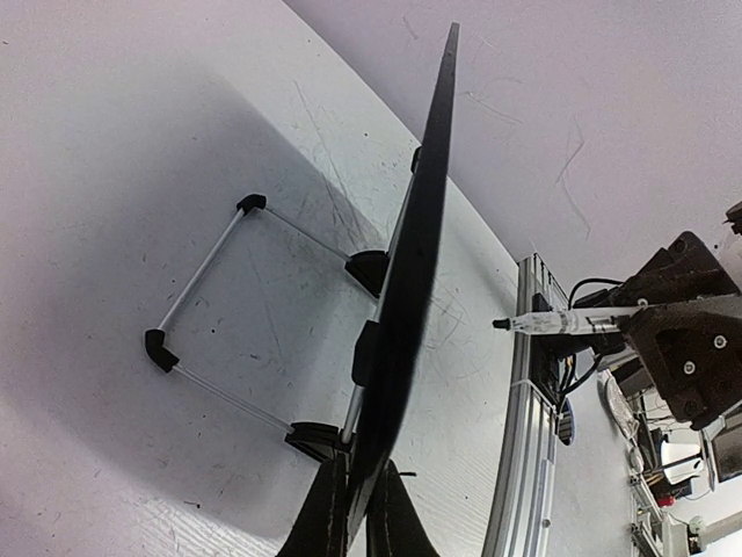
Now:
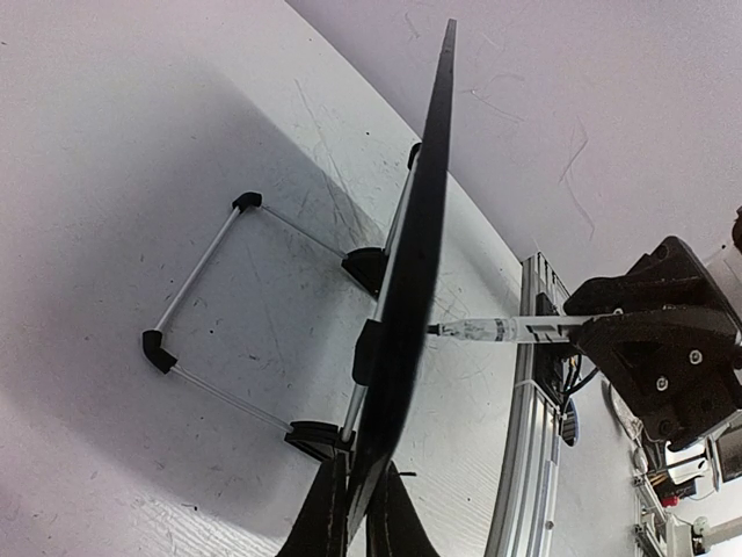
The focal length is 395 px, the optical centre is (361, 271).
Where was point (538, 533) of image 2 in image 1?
[535, 531]
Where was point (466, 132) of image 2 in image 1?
[463, 134]
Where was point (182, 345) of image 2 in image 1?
[184, 344]
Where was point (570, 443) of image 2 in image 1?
[567, 443]
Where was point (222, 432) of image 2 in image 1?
[223, 430]
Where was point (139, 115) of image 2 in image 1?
[140, 115]
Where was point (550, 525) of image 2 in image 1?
[546, 523]
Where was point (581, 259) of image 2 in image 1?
[577, 260]
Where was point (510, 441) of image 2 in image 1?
[507, 440]
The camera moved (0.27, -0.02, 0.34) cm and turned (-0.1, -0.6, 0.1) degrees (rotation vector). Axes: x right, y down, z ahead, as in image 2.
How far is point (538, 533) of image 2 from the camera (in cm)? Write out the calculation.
In image 1: (535, 531)
Lens distortion: too large to triangulate
Depth by eye ≈ 33.0 cm
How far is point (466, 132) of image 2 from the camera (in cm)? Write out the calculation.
In image 1: (463, 134)
Lens distortion: too large to triangulate
Depth by eye ≈ 60.1 cm
